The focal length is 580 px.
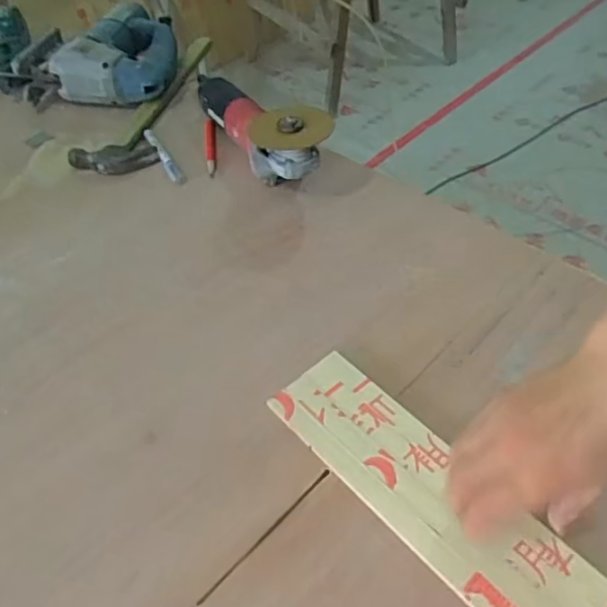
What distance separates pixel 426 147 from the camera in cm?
193.1

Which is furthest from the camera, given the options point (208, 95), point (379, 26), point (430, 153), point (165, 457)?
point (379, 26)

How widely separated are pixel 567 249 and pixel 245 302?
4.526 feet

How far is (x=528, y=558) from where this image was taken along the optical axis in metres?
0.41

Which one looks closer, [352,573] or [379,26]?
[352,573]

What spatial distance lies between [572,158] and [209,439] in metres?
1.83

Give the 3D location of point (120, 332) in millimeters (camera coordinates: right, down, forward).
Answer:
(-181, 29, 575)

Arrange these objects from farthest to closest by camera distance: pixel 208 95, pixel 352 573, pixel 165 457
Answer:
1. pixel 208 95
2. pixel 165 457
3. pixel 352 573

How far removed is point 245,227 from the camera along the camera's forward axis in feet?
2.20

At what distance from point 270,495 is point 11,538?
19.9 centimetres

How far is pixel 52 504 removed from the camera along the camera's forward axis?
45.8cm

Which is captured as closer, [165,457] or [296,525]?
[296,525]

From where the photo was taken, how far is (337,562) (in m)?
0.42

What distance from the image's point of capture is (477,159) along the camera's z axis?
1.97 metres

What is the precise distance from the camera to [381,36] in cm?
236.1

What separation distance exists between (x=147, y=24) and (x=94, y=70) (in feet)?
0.49

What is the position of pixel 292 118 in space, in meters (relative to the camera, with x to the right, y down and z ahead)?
(-0.012, -0.203, 0.636)

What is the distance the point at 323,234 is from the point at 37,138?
0.44 m

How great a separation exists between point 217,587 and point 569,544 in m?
0.26

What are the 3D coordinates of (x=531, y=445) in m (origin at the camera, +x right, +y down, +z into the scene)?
(0.141, 0.088, 0.353)

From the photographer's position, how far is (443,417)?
0.48m

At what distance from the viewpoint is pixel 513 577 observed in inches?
15.63

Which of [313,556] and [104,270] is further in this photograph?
[104,270]
